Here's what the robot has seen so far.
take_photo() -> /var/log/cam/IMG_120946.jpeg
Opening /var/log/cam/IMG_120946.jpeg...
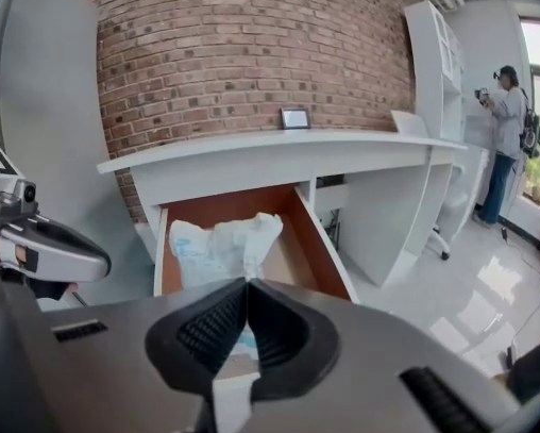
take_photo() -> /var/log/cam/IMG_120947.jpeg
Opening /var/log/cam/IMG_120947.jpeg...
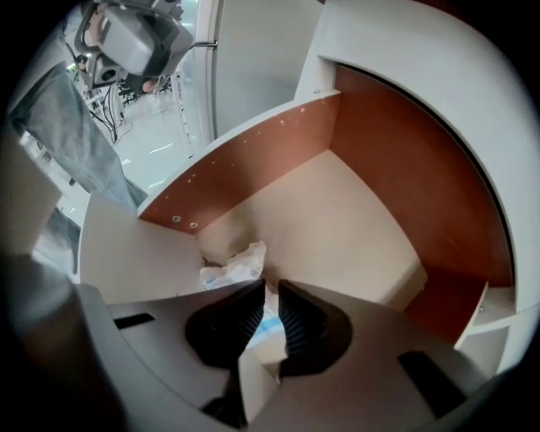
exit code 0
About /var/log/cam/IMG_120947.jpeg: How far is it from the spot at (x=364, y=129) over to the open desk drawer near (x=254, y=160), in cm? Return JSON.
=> {"answer_cm": 14.2}
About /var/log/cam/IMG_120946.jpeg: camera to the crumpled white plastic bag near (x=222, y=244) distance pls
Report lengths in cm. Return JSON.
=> {"answer_cm": 12.3}
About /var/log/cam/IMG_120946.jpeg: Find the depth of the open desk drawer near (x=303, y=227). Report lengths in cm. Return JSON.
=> {"answer_cm": 36.0}
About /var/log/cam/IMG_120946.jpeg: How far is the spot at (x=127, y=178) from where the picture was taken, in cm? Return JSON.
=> {"answer_cm": 60.5}
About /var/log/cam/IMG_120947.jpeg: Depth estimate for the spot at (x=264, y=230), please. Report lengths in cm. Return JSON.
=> {"answer_cm": 17.6}
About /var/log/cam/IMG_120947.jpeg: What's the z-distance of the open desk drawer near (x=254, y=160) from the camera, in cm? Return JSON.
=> {"answer_cm": 14.2}
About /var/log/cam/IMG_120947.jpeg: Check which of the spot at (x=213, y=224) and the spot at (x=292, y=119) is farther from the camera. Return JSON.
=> {"answer": "spot at (x=213, y=224)"}
